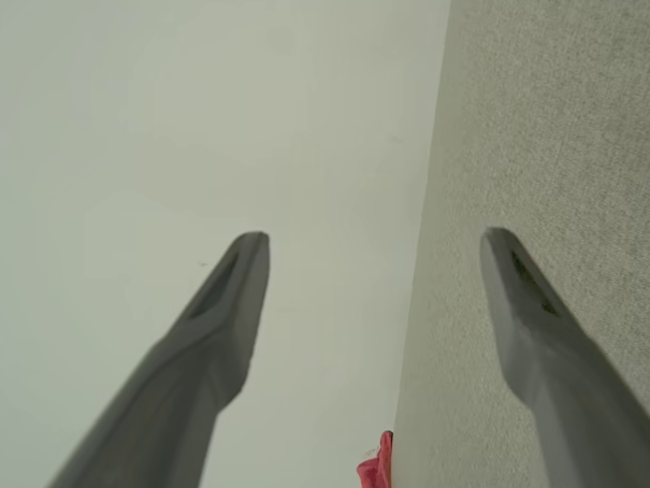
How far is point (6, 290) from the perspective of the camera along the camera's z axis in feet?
2.546

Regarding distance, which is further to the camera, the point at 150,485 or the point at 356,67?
the point at 356,67

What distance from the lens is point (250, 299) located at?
0.338 ft

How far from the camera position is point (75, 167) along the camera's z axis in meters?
0.682

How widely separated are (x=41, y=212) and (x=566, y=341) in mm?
753

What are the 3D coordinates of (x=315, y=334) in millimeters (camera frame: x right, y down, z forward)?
(-12, 140, 820)

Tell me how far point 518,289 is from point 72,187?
27.71 inches

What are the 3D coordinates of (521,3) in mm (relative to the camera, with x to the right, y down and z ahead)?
(100, -123, 252)

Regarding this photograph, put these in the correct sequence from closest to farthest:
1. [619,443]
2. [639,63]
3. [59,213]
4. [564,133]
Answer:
[619,443], [639,63], [564,133], [59,213]

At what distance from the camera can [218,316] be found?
0.306ft

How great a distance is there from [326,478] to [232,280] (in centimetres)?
100.4

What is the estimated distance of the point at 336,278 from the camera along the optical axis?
30.21 inches

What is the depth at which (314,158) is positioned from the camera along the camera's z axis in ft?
2.207

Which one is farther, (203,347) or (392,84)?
(392,84)

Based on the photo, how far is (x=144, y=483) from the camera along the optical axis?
68 millimetres

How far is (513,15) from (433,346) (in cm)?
25.4

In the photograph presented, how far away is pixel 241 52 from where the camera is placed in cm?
60.8

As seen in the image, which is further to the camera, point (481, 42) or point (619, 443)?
point (481, 42)

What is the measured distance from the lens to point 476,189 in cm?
31.2

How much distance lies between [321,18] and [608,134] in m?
0.471

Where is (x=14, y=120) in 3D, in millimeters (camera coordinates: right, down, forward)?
(-360, -145, 653)

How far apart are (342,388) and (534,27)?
2.411 ft

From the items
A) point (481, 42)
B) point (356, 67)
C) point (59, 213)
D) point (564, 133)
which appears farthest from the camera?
point (59, 213)
